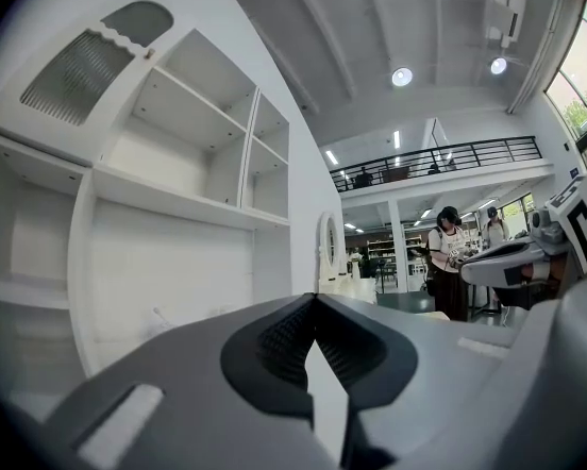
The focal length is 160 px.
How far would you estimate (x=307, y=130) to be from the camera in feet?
5.351

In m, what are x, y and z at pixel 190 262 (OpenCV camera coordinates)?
(-0.391, 0.108, 0.569)

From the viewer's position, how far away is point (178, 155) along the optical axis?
0.518 meters

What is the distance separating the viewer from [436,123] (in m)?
3.077

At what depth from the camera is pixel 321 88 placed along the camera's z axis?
3501 mm

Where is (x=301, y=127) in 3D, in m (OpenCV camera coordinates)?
(0.065, -1.147, 1.489)

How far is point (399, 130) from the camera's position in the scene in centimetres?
388.9

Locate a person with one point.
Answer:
(449, 257)

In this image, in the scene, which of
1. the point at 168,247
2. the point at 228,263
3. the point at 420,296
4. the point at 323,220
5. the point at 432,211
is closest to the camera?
the point at 168,247

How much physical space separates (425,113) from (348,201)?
3.759 meters

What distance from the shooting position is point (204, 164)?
0.619 meters

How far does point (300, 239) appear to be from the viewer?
49.29 inches

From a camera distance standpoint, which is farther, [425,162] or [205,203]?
[425,162]

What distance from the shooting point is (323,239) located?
1.477 meters

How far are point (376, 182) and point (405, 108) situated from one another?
2566 mm

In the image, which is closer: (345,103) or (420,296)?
(420,296)

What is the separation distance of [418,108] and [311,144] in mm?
4564

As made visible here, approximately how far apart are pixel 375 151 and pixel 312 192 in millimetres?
4796
